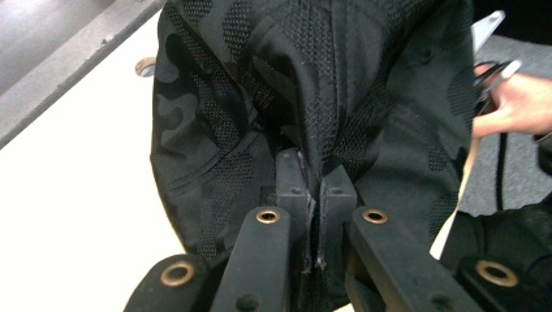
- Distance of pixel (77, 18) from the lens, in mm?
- 1460 mm
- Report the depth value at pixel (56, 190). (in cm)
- 39.0 cm
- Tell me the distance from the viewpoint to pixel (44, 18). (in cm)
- 147.4 cm
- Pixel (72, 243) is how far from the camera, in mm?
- 355 mm
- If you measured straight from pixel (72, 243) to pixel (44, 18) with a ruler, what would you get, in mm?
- 1692 mm
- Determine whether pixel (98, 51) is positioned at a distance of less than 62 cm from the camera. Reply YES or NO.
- NO
